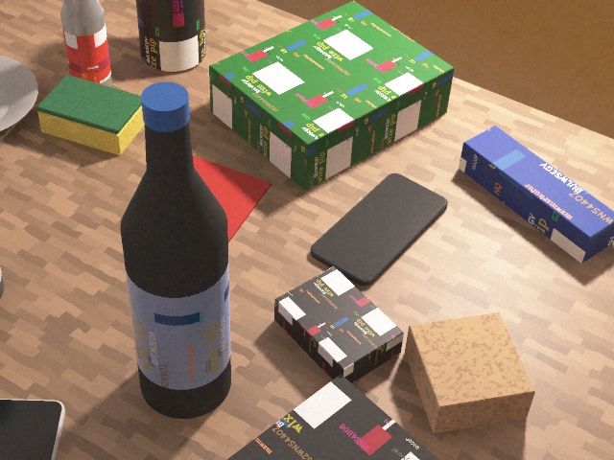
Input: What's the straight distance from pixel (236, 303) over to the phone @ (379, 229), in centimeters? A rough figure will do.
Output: 16 centimeters
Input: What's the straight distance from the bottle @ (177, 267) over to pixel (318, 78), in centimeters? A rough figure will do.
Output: 41 centimeters
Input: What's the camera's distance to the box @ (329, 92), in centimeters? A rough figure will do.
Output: 106 centimeters
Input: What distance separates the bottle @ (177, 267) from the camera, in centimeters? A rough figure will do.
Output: 72 centimeters
